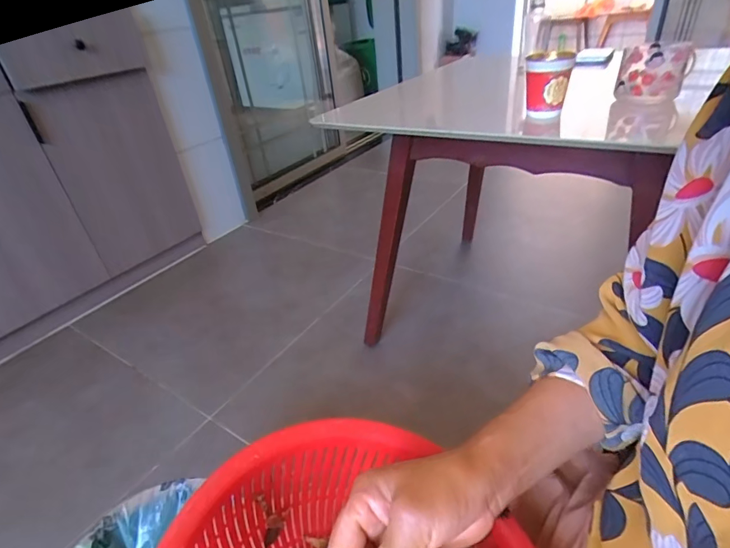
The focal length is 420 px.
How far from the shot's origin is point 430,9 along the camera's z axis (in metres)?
2.24

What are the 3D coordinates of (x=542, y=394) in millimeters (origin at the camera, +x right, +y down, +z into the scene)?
(139, 94, 325)

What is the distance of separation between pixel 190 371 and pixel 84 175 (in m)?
0.70

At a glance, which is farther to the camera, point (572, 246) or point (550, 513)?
point (572, 246)

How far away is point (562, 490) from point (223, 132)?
5.446 feet

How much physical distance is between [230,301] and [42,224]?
1.925 ft

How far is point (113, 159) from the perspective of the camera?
4.237 feet

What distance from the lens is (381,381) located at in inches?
39.55

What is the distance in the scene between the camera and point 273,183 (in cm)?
200.4

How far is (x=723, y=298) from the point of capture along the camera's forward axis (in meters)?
0.19

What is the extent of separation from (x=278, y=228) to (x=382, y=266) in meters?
0.84

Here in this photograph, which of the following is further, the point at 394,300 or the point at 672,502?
the point at 394,300

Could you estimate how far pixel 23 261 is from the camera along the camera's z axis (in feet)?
4.04

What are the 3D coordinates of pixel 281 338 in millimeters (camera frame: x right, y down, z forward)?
(-252, 194, 1251)

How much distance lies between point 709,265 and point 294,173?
73.88 inches

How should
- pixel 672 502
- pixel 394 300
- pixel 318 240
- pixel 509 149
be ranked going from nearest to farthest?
pixel 672 502
pixel 509 149
pixel 394 300
pixel 318 240

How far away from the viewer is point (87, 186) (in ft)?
4.23

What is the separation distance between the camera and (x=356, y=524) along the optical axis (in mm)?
265

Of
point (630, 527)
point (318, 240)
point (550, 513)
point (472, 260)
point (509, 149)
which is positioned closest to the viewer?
point (630, 527)

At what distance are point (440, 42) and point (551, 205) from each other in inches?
53.77

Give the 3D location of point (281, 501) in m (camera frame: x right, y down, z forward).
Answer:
(-0.070, 0.189, 0.346)

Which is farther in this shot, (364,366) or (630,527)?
(364,366)

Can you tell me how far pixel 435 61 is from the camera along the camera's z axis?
7.889 feet
